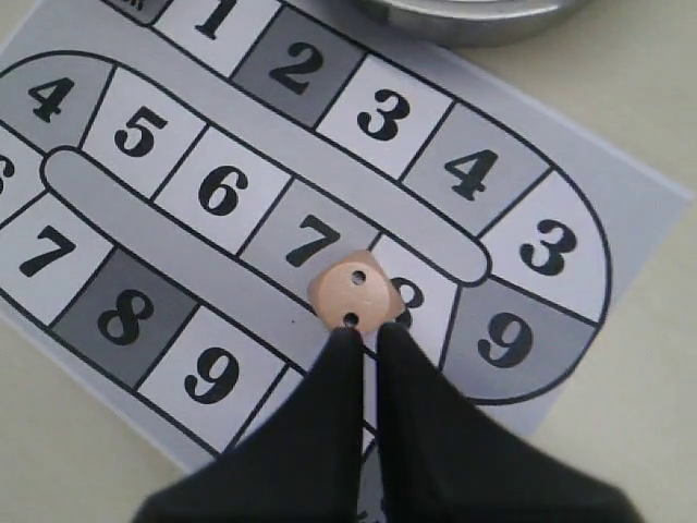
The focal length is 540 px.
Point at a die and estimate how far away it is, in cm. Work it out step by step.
Pixel: (354, 294)
Edges: (321, 320), (387, 276)
Size in the image = √((387 − 321)² + (320 − 276)²) = 79 px
Real size ≈ 2.9 cm
Distance from the camera = focal length × real size ÷ size in the image = 540 × 2.9 ÷ 79 = 19.8 cm
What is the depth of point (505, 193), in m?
0.229
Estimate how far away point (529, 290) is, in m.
0.222
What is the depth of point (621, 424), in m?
0.210
